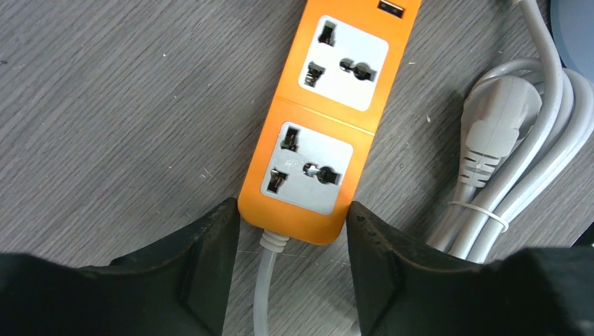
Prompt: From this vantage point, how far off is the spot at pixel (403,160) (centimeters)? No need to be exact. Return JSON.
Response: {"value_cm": 17}

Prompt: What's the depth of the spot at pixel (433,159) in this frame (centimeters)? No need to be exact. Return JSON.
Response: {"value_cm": 17}

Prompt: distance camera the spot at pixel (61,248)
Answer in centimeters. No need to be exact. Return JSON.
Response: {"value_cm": 15}

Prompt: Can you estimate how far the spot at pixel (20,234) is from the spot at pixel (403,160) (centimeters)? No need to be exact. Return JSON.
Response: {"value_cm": 20}

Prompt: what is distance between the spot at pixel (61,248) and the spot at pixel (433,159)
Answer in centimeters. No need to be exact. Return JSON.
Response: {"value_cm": 20}

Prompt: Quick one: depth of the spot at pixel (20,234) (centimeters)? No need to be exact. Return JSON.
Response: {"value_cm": 14}

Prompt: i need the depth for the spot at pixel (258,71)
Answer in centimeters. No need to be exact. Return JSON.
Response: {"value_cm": 16}

